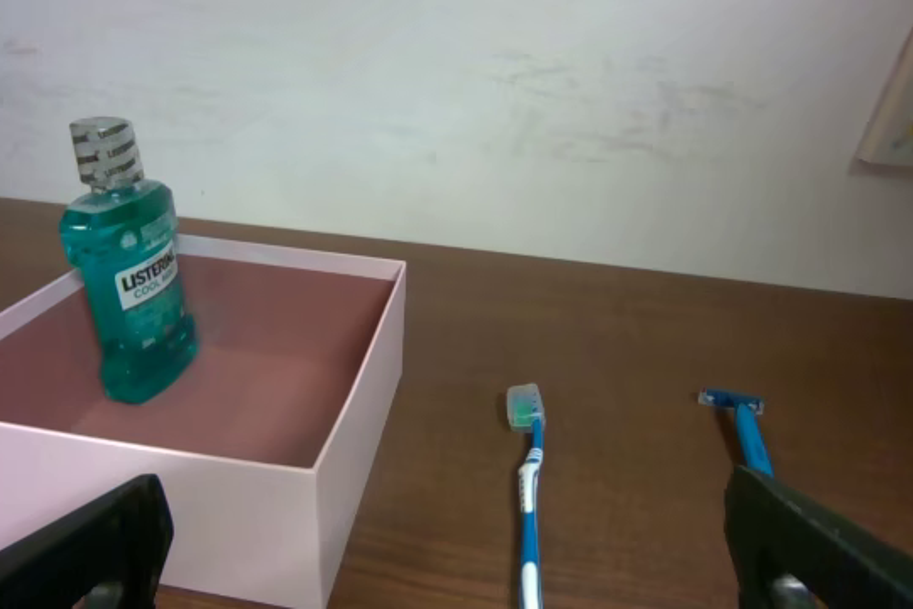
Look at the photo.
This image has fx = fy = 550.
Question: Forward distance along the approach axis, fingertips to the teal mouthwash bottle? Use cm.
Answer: 22.4

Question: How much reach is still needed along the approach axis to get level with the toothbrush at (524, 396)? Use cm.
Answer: 24.3

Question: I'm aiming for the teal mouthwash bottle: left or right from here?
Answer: left

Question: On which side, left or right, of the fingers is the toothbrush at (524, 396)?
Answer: right

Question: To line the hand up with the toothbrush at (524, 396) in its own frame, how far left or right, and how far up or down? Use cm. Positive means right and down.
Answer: (6.2, 14.2)

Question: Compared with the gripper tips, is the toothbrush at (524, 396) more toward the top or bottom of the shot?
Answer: top

